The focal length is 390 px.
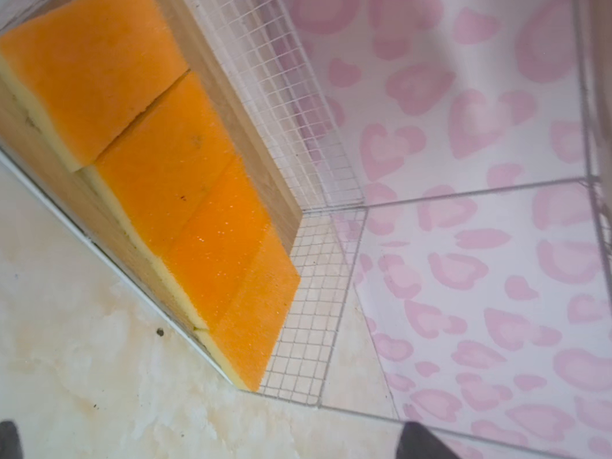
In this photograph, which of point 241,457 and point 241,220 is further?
point 241,457

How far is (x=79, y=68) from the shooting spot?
0.184 m

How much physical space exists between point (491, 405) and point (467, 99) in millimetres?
450

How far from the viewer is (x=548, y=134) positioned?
457 millimetres

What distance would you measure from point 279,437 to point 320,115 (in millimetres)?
350

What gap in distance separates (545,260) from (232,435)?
405mm

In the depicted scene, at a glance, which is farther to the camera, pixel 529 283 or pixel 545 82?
pixel 529 283

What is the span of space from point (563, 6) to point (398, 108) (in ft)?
0.486

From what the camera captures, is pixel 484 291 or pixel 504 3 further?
pixel 484 291

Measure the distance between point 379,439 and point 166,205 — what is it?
1.775ft

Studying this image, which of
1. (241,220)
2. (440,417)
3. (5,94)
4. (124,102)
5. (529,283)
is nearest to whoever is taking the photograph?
(5,94)

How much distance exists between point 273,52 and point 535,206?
12.84 inches

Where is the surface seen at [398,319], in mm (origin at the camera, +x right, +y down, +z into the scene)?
(129, 127, 649)

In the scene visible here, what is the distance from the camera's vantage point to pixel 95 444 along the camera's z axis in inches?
8.42

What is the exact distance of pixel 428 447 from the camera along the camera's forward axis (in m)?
0.092

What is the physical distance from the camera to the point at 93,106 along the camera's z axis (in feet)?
0.625

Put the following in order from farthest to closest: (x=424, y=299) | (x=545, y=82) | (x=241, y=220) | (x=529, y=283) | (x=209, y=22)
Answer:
(x=424, y=299)
(x=529, y=283)
(x=545, y=82)
(x=209, y=22)
(x=241, y=220)

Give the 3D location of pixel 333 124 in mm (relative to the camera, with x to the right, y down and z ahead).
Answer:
(28, -124, 508)

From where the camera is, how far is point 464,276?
0.574 m

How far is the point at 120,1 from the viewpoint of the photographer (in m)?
0.212

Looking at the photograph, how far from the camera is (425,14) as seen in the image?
422 mm

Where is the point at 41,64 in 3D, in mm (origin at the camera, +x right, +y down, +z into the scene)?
(-130, -77, 165)

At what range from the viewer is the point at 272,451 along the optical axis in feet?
1.254
